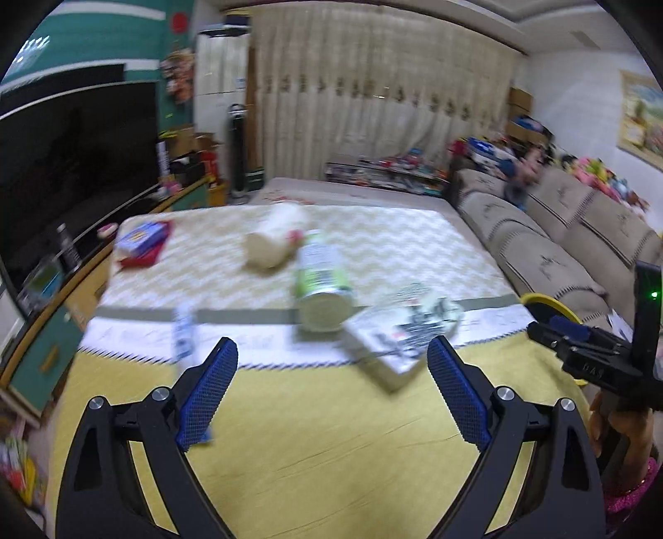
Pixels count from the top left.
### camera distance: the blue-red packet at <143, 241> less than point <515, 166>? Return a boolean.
true

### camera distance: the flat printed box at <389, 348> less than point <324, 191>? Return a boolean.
true

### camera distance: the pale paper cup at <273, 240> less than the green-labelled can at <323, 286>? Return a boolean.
false

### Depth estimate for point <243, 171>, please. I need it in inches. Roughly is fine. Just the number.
85

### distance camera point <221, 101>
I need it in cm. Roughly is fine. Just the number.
181

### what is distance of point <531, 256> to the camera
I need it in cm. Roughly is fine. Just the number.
108

